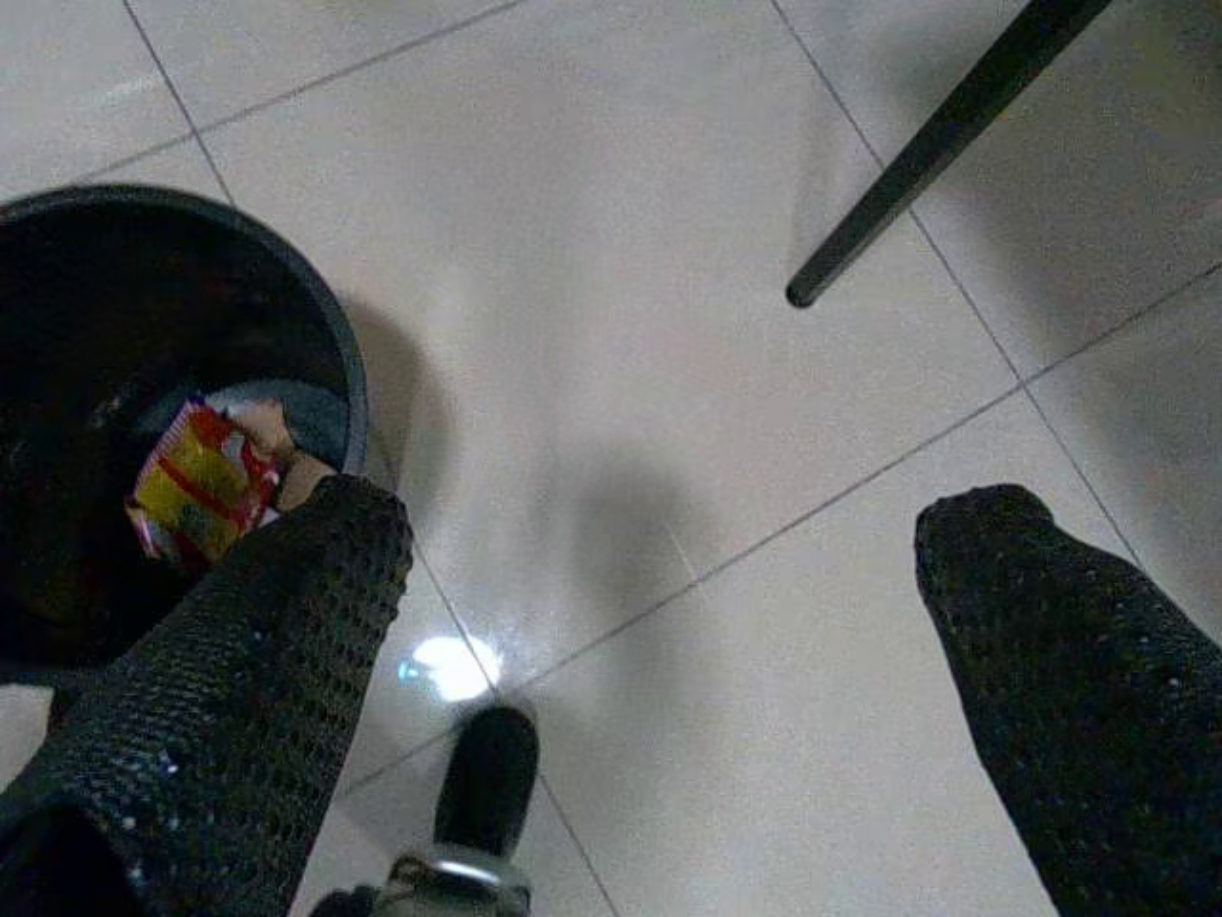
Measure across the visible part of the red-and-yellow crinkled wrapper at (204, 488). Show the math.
True size ~ 10.7 cm
Endpoints: (161, 556), (241, 431)
Size in pixels = sqrt((241 - 161)**2 + (556 - 431)**2) = 148 px
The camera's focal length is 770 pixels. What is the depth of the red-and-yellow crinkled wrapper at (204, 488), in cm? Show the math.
Distance = focal length * true size / size in pixels = 770 * 10.7 / 148 = 55.7 cm
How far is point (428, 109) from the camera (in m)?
0.68
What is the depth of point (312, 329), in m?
0.48
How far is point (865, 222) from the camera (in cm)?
55.6
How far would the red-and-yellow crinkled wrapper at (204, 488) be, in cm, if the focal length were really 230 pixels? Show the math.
Distance = focal length * true size / size in pixels = 230 * 10.7 / 148 = 16.6 cm
